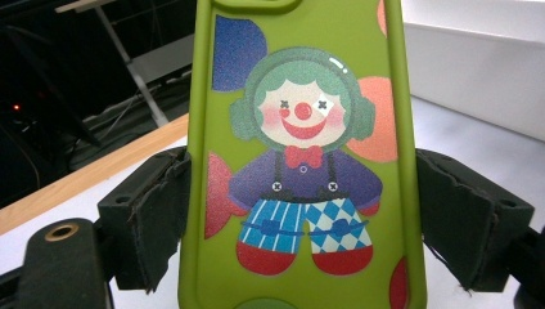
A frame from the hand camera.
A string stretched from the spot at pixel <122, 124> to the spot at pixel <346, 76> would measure 199.9cm.
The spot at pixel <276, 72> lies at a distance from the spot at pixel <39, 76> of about 153.4cm.
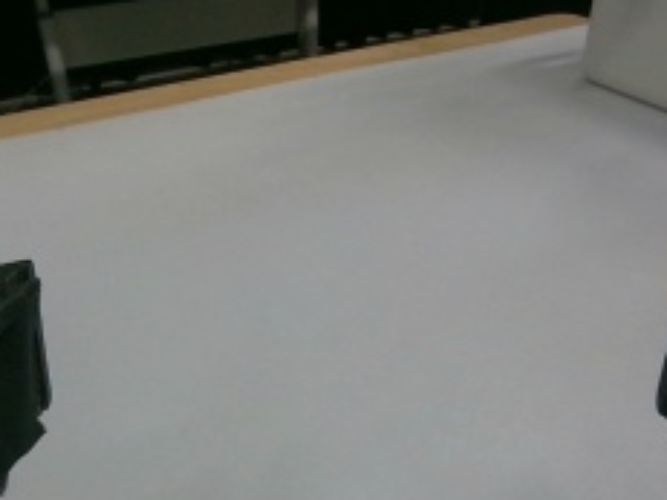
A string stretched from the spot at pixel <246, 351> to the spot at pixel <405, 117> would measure 25.2cm.
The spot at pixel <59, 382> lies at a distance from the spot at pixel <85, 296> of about 5.2cm.
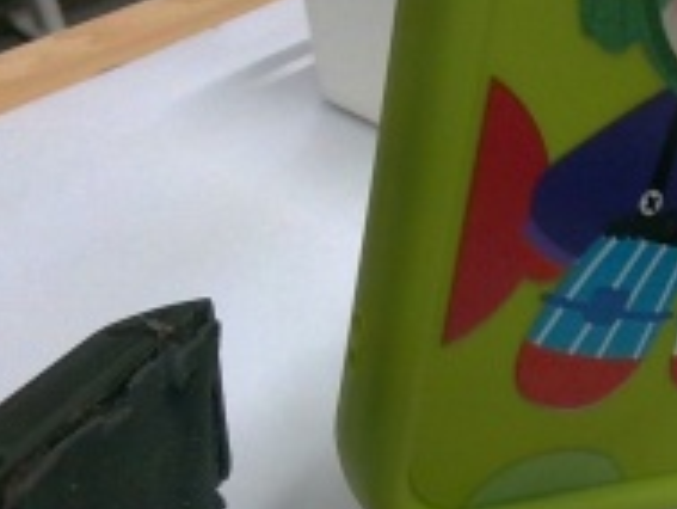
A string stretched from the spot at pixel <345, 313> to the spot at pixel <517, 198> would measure 23.0cm.
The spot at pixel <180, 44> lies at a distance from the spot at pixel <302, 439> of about 28.4cm.
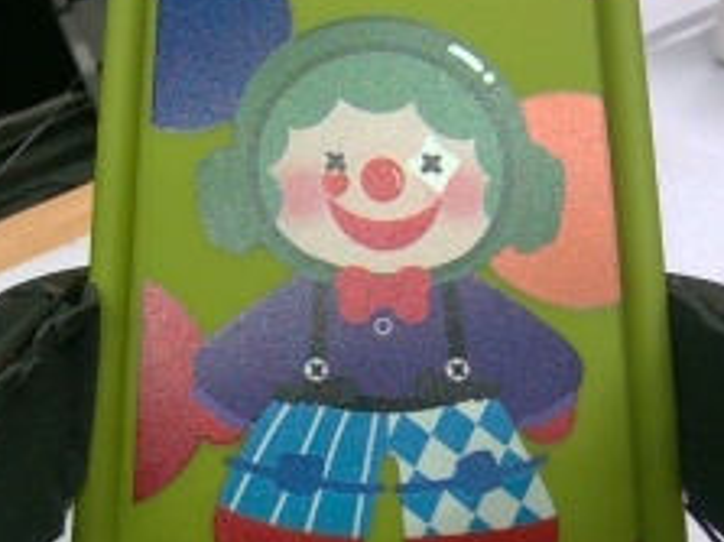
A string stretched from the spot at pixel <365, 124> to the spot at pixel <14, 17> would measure 212.6cm.
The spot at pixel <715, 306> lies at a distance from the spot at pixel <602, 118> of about 2.6cm.
